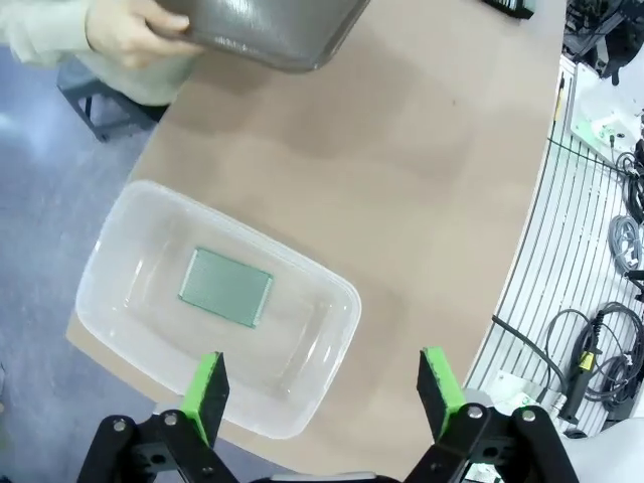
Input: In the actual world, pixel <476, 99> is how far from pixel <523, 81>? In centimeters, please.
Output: 13.0
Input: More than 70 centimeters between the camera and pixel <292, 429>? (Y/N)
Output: N
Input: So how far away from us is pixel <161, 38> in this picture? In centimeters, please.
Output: 30.5
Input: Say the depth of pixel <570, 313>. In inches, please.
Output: 25.8
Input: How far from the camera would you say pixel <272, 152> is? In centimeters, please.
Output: 51.7
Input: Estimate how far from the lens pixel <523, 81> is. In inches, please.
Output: 22.1
